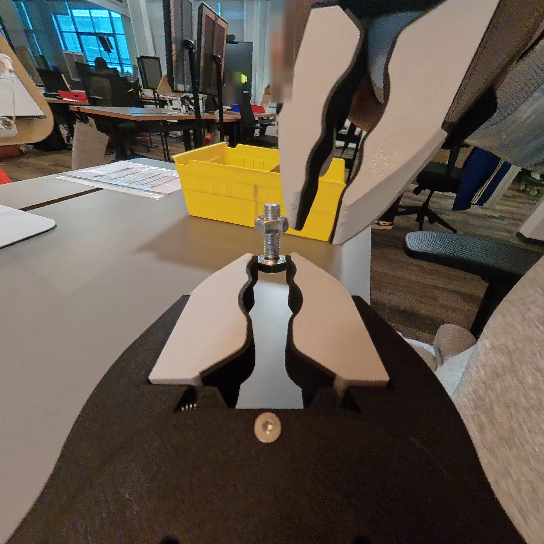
<question>How far back from the lens is the yellow bin located at (235, 182)? Answer in centimeters.</question>
<answer>37.0</answer>
<question>Q: distance between the bolt located at (271, 235) and the yellow bin located at (235, 182)? Answer in centimeters.</question>
<answer>28.2</answer>
<question>How far into the scene is the bolt located at (271, 235), counting from the camera? Answer in centimeters.</question>
<answer>12.4</answer>
<question>Camera distance of the tabletop located at (88, 264)? Answer in centimeters.</question>
<answer>29.6</answer>
<question>Is the distance from the camera to the spot at pixel (2, 149) smaller than the distance from the camera to the spot at pixel (336, 334)?</question>
<answer>No</answer>
<question>6 cm: is the spot at pixel (19, 456) farther than that from the camera?</question>
<answer>Yes</answer>
<question>Checking: how far is the spot at pixel (117, 217) from my camera right now? Answer in centimeters.</question>
<answer>40.9</answer>
